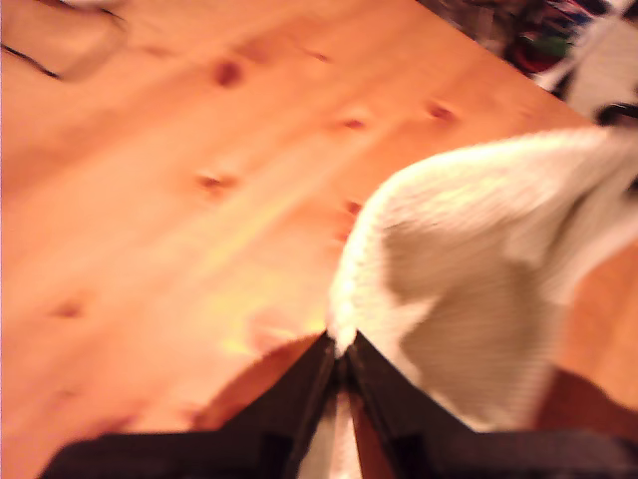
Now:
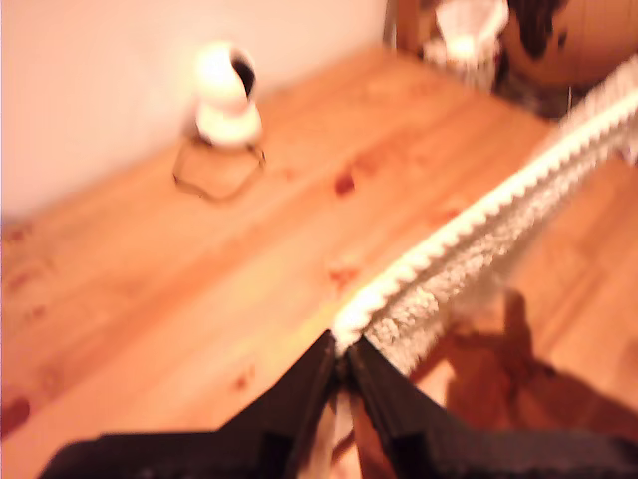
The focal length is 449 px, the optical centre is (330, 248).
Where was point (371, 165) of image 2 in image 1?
[261, 54]
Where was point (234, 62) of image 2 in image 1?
out of view
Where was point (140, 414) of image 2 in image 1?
out of view
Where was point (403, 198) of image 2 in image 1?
[298, 98]
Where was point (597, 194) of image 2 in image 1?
[502, 116]
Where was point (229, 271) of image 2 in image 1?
[65, 168]
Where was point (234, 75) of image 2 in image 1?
out of view
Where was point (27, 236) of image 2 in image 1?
out of view
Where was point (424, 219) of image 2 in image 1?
[321, 125]
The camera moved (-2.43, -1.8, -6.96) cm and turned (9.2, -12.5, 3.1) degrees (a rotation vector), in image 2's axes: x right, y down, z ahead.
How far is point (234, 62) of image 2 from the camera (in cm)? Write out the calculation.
Same point in image 1: out of view, so can't triangulate
Depth ≈ 58.5 cm
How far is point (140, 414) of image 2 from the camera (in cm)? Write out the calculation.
Same point in image 1: out of view, so can't triangulate
Depth ≈ 39.1 cm
